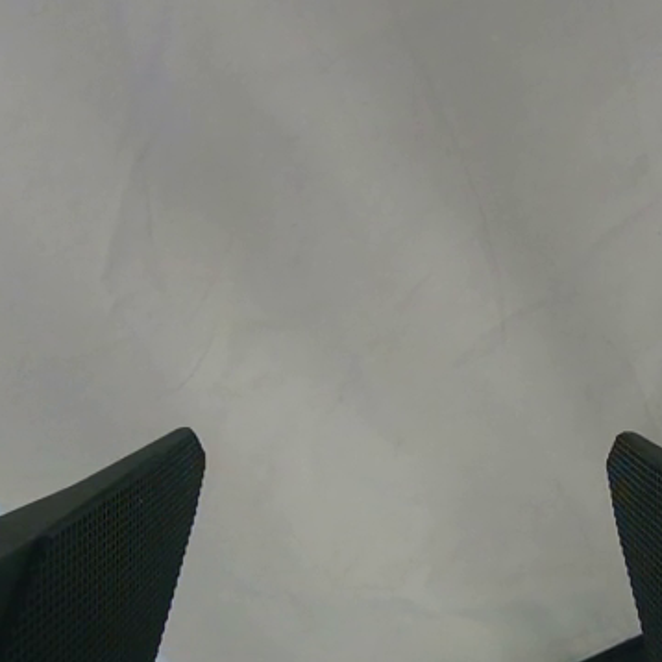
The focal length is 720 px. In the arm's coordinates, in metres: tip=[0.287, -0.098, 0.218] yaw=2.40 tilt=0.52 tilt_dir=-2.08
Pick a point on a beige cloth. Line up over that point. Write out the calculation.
Beige cloth: at (398, 174)
Where the gripper would land: (466, 240)
Gap right in the image ≈ -0.031 m
Gap up in the image ≈ 0.030 m
Image right, in the arm's axes = (cos(yaw), sin(yaw)) = (cos(2.40), sin(2.40)) = (-0.737, 0.675)
Image up, in the arm's axes = (-sin(yaw), cos(yaw)) = (-0.675, -0.737)
Move = gap right × image right + gap up × image up = -0.031 × (-0.737, 0.675) + 0.030 × (-0.675, -0.737) = (0.003, -0.043) m
New position = tip + move = (0.287, -0.098) + (0.003, -0.043) = (0.290, -0.141) m
Distance to move = √(0.003² + (-0.043)²) = 0.043 m
Lined up before the move (within 0.02 m)? 0.043 ≥ 0.02, so no
